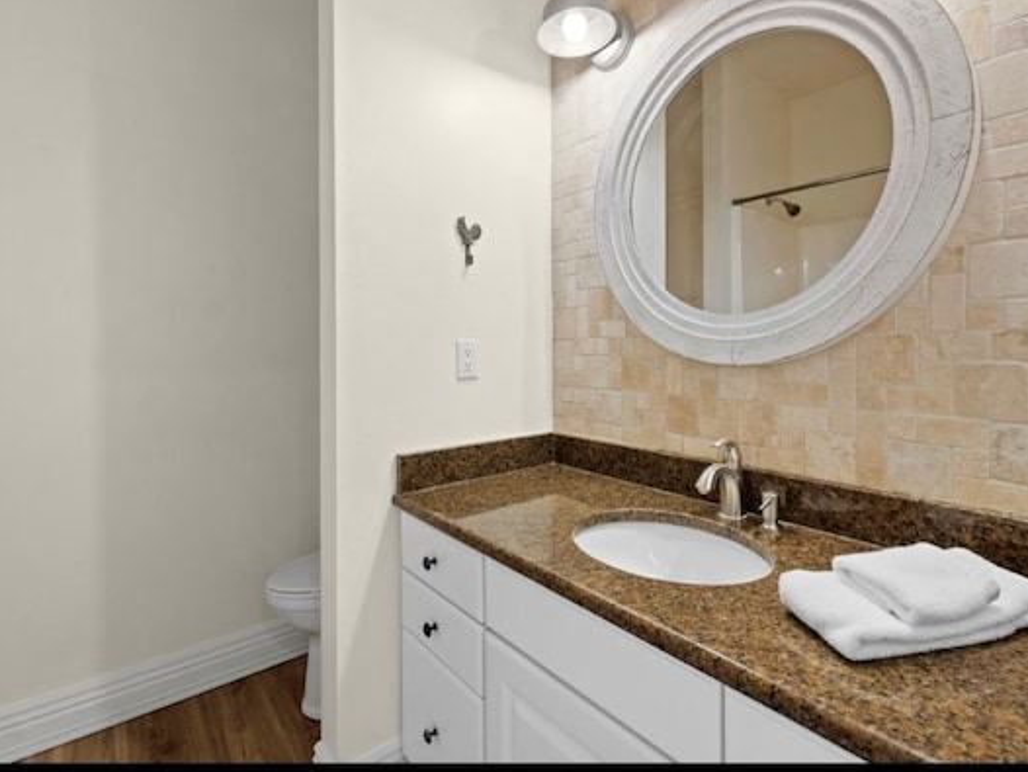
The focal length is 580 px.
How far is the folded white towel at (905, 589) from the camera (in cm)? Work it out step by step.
Edge pixels: (831, 562), (1000, 591)
Physical size: about 22.7 cm
Apparent size = sqrt((1000 - 831)^2 + (591 - 562)^2) = 171 px
Distance from the camera = focal length * physical size / apparent size = 580 * 22.7 / 171 = 77.0 cm
